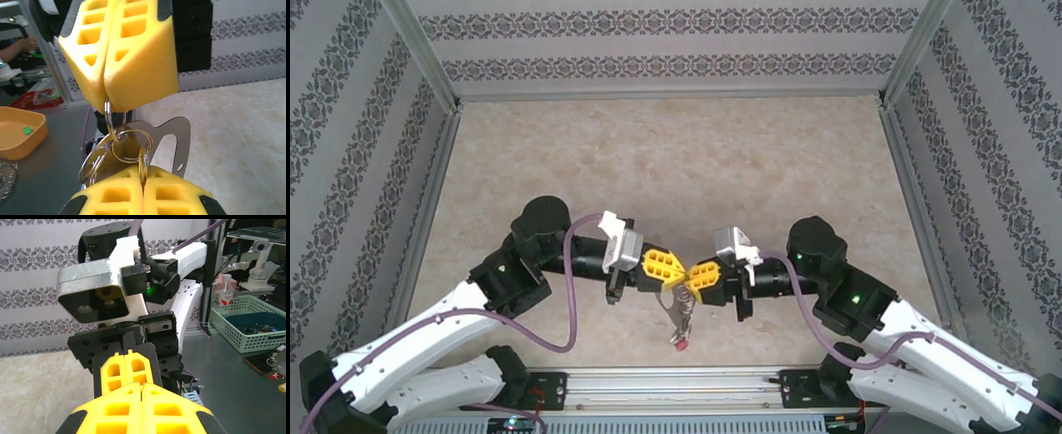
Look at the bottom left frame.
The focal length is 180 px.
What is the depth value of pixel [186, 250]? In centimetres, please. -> 36.3 cm
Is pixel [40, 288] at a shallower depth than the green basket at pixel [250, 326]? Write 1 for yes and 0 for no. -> 1
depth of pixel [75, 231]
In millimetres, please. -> 561 mm
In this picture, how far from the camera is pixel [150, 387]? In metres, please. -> 0.084 m
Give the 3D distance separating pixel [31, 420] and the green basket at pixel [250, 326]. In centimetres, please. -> 84.6 cm
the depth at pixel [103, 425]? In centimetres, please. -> 6.0 cm
